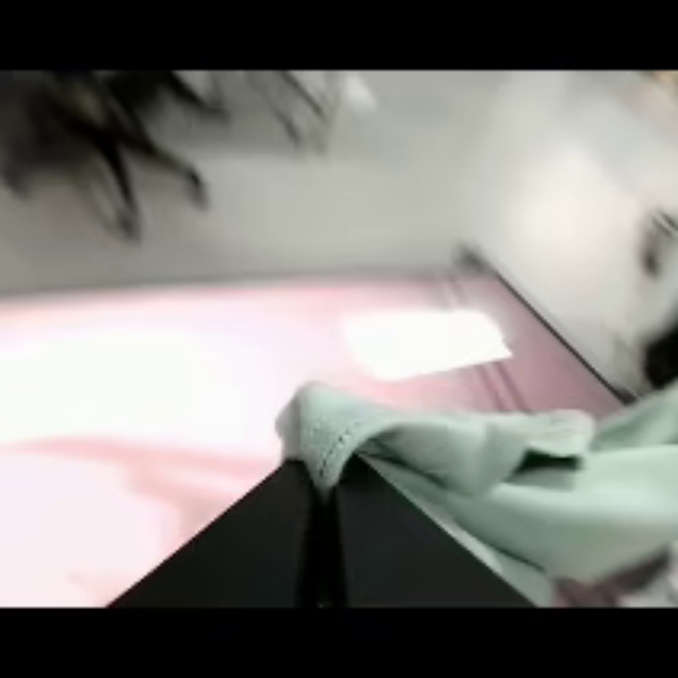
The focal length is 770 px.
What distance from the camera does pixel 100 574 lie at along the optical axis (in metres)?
0.721

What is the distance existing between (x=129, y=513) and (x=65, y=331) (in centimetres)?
29.1

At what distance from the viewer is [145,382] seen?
936 mm

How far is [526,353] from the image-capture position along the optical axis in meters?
1.240

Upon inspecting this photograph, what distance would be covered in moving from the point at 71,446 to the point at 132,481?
0.080 m

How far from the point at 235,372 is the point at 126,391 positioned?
147 mm

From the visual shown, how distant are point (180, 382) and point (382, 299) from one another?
1.333 ft

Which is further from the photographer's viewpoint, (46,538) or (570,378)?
(570,378)

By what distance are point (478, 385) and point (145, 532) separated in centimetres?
55.5

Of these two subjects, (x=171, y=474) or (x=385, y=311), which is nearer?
(x=171, y=474)

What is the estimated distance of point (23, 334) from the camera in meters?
0.935

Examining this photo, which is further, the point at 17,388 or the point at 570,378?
the point at 570,378

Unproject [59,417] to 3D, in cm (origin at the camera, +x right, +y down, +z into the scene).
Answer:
(-31.4, 8.8, 85.5)

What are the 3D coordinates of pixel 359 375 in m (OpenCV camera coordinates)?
(0.029, 0.051, 1.068)

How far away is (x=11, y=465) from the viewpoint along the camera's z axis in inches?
30.99

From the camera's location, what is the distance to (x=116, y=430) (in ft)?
2.836

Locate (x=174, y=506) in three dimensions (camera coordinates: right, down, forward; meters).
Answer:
(-0.174, 0.178, 0.806)

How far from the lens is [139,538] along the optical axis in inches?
30.02

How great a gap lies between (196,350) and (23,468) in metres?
0.287

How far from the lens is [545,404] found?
113.8 centimetres

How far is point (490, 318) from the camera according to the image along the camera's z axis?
1294 millimetres
